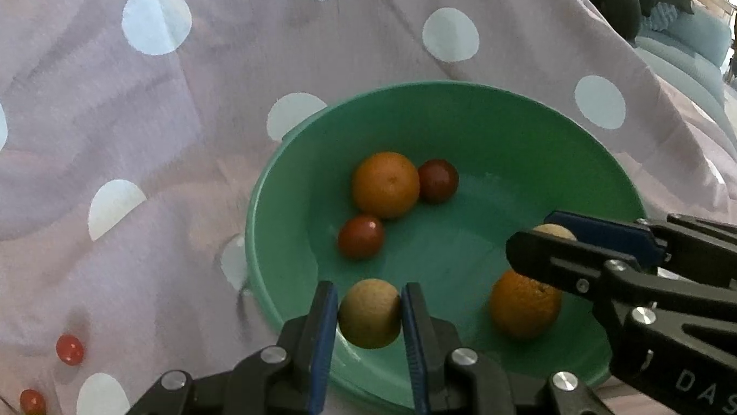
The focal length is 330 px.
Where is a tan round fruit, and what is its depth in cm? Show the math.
Location: (370, 315)
Edges: (369, 278), (369, 349)
Span in pixels = 349 - 278 = 71 px
Actual span ≈ 2.6 cm
Depth = focal length × actual span / span in pixels = 330 × 2.6 / 71 = 12.1 cm
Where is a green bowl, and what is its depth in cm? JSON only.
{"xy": [523, 161], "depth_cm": 21.7}
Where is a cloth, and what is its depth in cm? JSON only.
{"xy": [116, 102], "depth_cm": 21.9}
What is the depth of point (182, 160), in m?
0.281
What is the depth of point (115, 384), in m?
0.162
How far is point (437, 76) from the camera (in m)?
0.340
